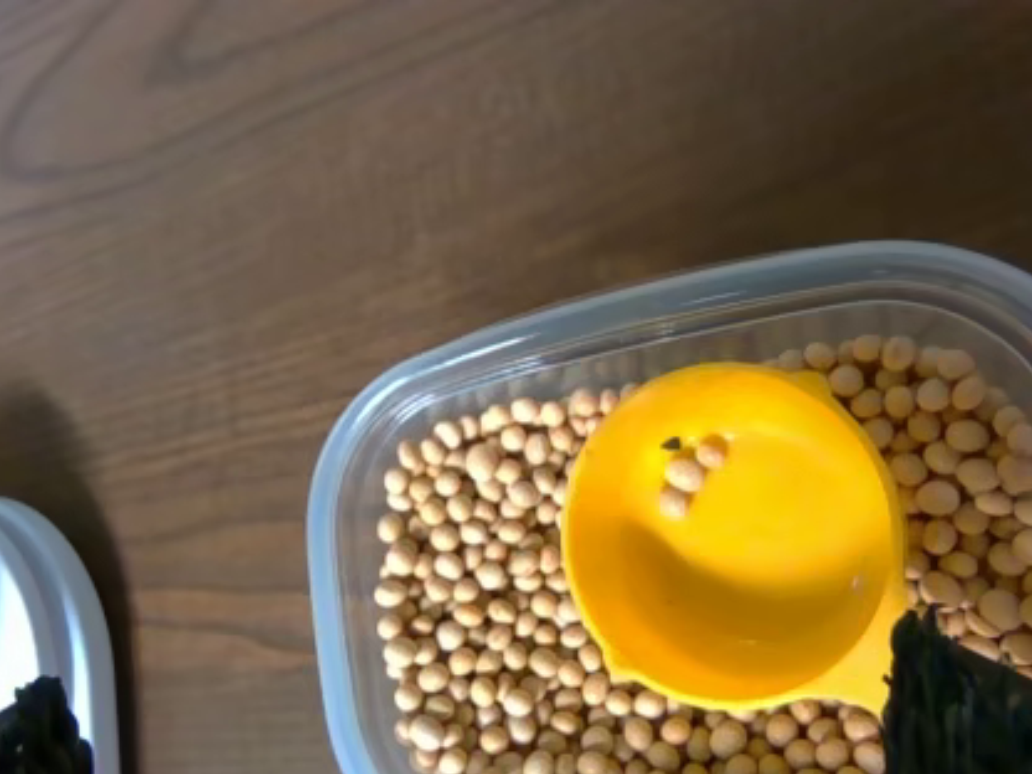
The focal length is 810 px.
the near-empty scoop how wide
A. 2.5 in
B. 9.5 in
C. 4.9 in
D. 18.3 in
A
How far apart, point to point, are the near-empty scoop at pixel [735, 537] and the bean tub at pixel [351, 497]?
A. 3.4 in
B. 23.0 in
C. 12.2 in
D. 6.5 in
A
